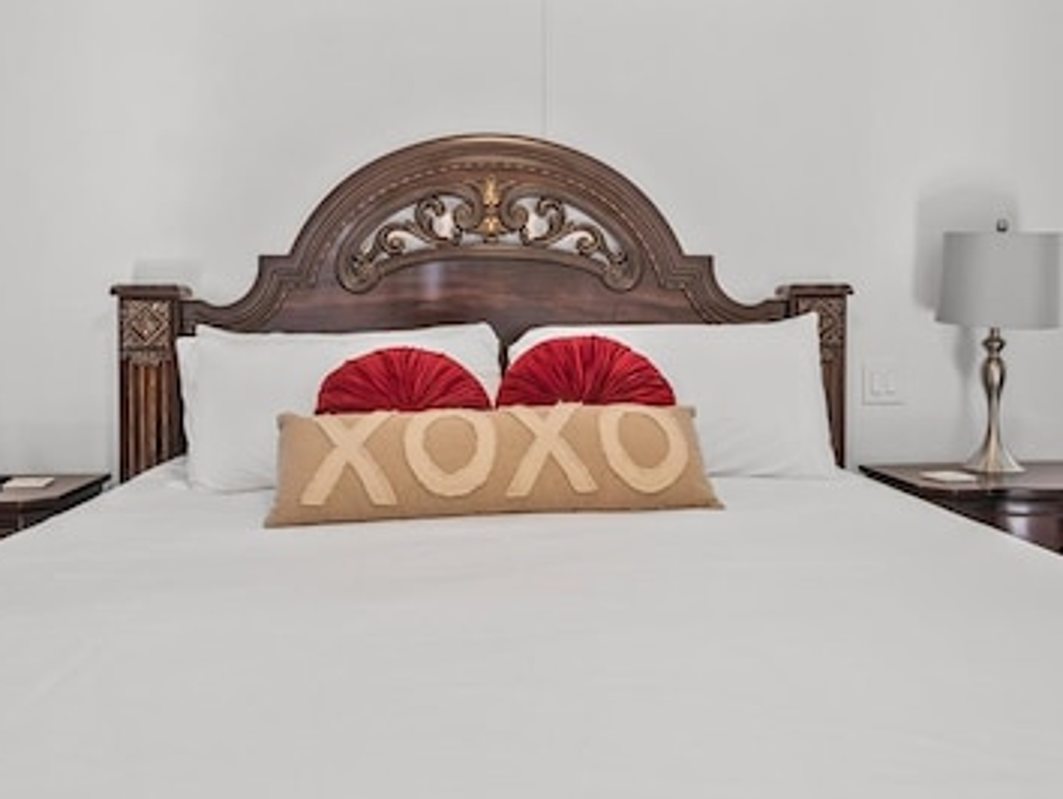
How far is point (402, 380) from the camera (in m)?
2.637
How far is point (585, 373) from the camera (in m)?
2.719
